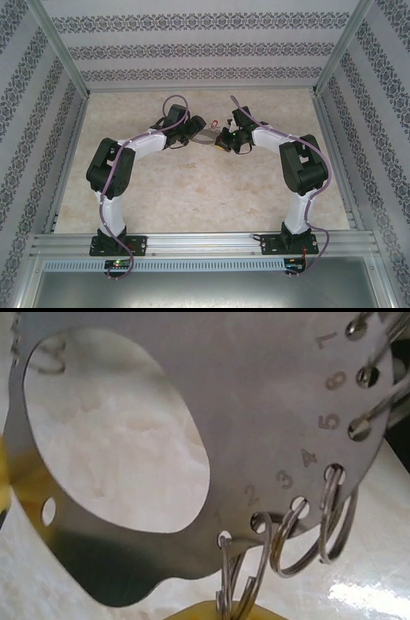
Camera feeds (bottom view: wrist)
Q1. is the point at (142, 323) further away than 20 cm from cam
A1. No.

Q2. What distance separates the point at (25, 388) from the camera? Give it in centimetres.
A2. 24.4 cm.

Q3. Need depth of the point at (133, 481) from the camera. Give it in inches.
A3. 7.6 in.

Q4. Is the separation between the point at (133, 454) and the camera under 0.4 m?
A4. Yes.

